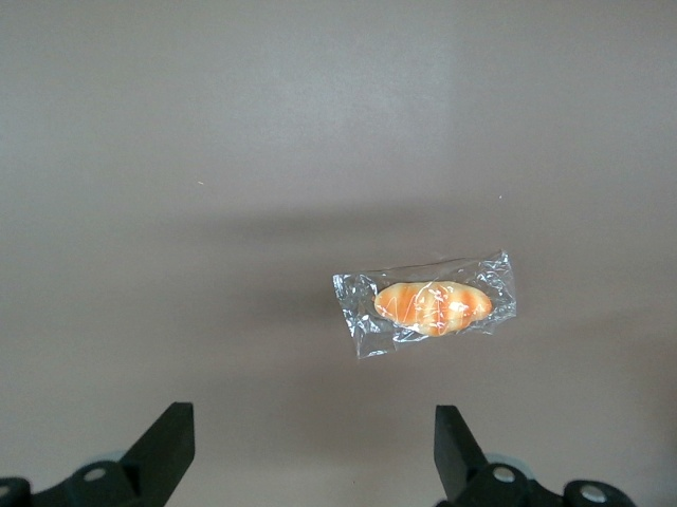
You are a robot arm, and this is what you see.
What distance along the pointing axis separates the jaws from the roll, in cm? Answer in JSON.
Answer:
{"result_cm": 27.9}
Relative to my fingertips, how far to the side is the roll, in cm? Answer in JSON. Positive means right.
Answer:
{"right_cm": 11.0}
